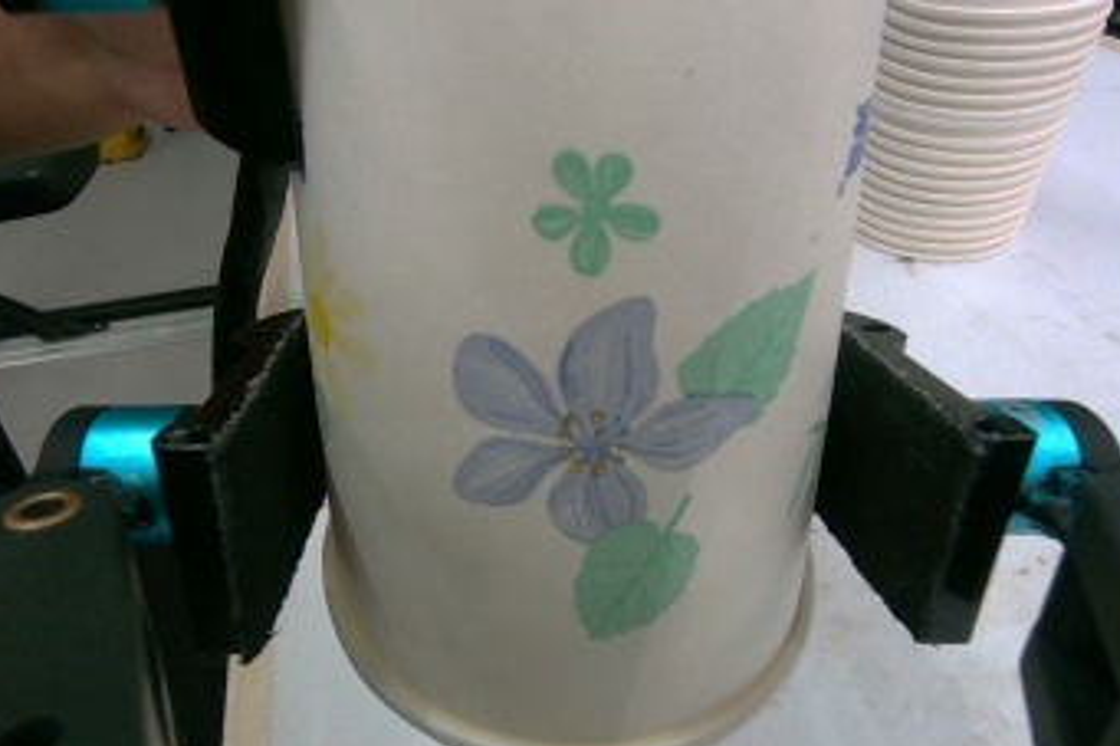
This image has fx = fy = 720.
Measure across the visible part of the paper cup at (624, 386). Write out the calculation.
Physical size ≈ 6.0 cm
Opposite edges: (320, 386), (829, 386)
Apparent size = 829 - 320 = 509 px
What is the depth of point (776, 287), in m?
0.071
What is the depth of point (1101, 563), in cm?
6.3
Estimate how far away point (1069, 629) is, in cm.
6.9
